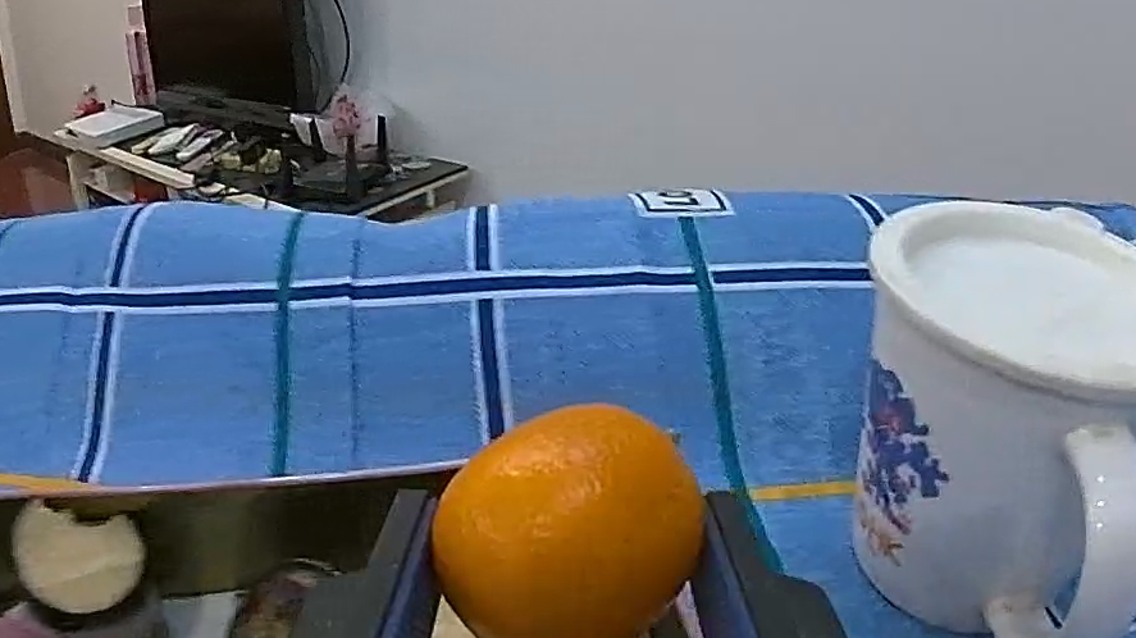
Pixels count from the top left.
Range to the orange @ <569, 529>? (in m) 0.098
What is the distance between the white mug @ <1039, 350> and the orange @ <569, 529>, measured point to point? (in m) 0.115
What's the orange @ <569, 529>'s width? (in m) 0.037
